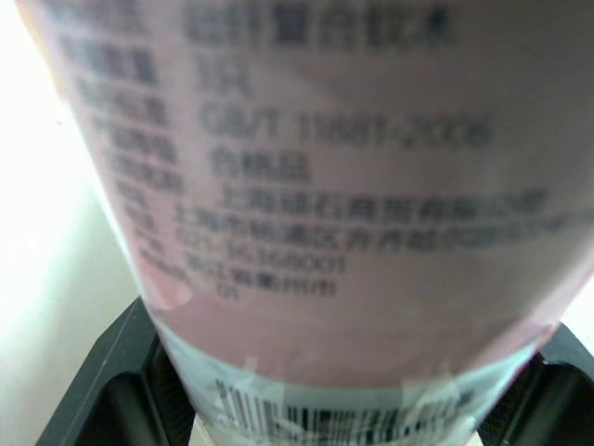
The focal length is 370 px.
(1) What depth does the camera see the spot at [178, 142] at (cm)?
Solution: The depth is 4.5 cm.
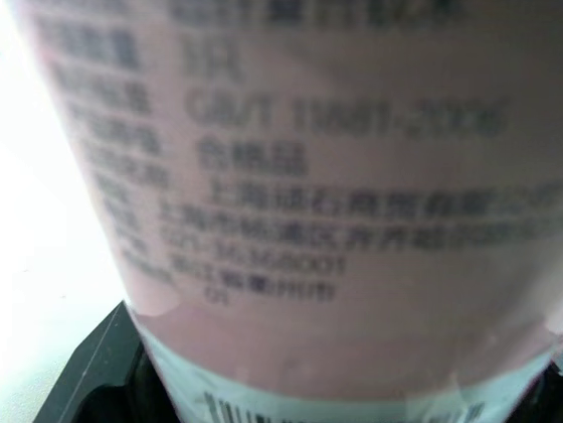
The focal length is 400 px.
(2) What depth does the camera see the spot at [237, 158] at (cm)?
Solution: The depth is 4.3 cm.
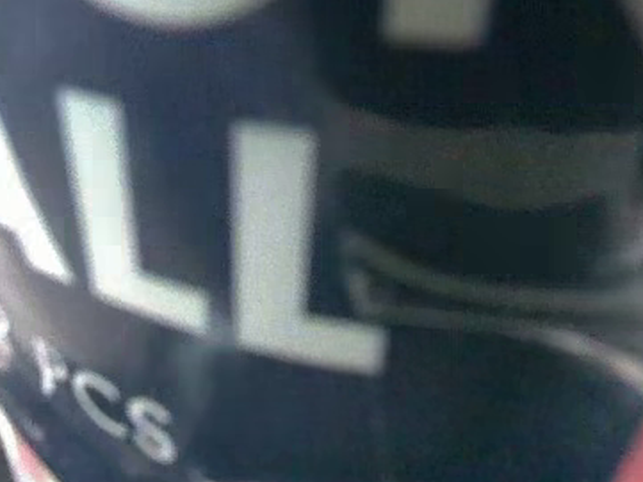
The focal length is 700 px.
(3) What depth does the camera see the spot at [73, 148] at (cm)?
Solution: The depth is 5.2 cm.
